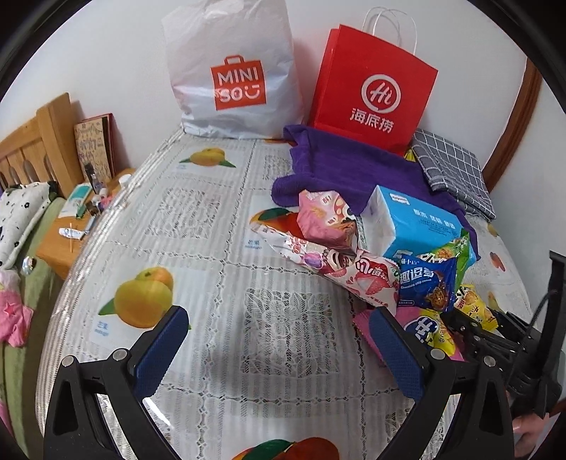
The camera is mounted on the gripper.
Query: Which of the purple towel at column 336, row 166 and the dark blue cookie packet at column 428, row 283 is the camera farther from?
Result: It's the purple towel.
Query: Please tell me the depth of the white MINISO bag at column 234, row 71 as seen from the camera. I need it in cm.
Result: 27.4 cm from the camera.
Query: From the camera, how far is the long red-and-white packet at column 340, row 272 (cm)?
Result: Depth: 18.6 cm.
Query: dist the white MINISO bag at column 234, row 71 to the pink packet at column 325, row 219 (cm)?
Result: Looks like 30.2 cm.
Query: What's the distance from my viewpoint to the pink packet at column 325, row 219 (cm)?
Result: It's roughly 21.1 cm from the lens.
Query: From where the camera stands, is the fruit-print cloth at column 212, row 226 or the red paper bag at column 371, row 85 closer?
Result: Going with the fruit-print cloth.
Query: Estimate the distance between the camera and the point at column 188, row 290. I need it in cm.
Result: The depth is 17.6 cm.
